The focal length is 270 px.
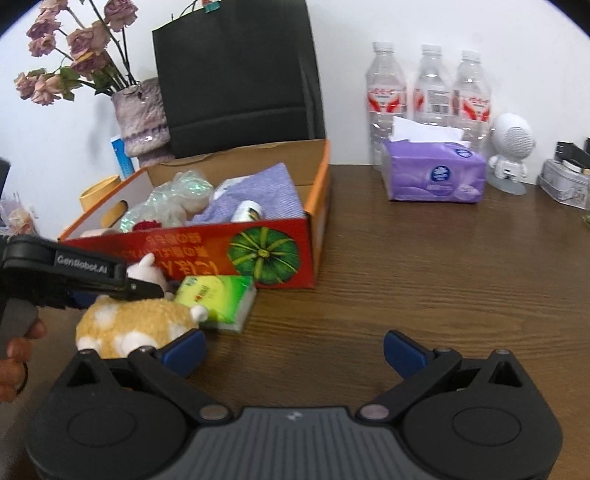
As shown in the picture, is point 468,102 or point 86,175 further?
point 86,175

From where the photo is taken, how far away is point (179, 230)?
0.21 meters

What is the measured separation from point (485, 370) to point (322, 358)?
0.13 meters

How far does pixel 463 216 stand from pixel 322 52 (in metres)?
0.36

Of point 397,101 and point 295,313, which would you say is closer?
point 295,313

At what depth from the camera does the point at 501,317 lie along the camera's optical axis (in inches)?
6.99

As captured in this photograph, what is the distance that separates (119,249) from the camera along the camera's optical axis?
0.790ft

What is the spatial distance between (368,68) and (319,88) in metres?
0.10

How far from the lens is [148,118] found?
0.42m

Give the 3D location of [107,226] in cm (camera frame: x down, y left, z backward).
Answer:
(-6.3, 28.9, -34.9)

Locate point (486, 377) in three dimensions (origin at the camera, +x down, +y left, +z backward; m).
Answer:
(0.034, -0.058, -0.063)

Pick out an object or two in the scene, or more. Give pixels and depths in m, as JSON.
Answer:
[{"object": "brown wooden tabletop", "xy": [424, 266], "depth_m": 0.240}, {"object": "green tissue pack", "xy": [218, 297], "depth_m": 0.212}, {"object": "black bag", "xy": [236, 74], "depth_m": 0.323}]

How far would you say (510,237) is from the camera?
255 mm

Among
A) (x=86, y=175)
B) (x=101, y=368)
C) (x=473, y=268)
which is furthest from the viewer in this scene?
(x=86, y=175)

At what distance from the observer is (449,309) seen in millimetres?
196

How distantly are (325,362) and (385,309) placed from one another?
0.07 m

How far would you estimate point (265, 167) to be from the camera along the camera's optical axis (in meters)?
0.40

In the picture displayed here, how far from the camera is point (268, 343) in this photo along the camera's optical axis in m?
0.20
